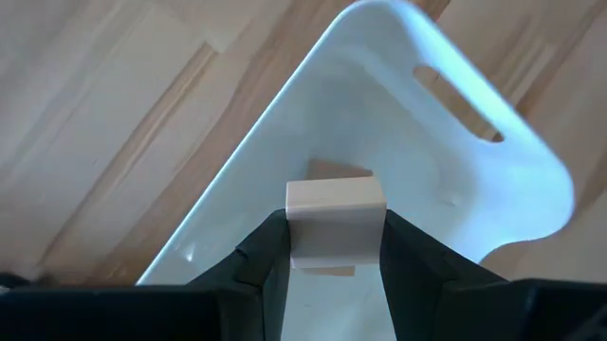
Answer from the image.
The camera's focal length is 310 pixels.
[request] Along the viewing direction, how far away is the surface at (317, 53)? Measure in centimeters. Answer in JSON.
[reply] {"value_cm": 18.3}
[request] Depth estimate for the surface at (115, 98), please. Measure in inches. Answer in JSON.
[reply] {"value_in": 6.4}
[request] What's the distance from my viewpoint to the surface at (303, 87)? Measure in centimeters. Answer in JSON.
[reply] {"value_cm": 18.4}
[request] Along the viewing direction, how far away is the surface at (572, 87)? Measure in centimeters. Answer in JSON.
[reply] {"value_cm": 23.3}
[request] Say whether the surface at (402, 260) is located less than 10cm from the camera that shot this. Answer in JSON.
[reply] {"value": true}
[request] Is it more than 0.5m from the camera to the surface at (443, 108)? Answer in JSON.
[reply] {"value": false}
